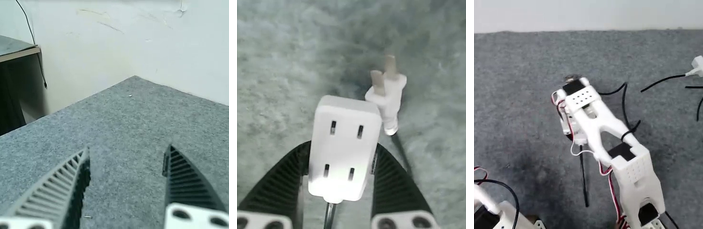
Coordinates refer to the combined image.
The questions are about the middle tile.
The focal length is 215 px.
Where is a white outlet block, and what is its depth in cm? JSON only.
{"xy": [344, 148], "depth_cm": 10.8}
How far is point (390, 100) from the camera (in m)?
0.119
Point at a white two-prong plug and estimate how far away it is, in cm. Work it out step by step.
Pixel: (387, 98)
Opposite edges: (367, 91), (401, 97)
Size in the image = sqrt((401 - 367)**2 + (97 - 91)**2) = 35 px
Physical size ~ 2.0 cm
Distance from the camera = focal length * physical size / size in the image = 215 * 2.0 / 35 = 12.3 cm
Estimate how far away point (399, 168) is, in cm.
10.5
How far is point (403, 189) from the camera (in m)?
0.092
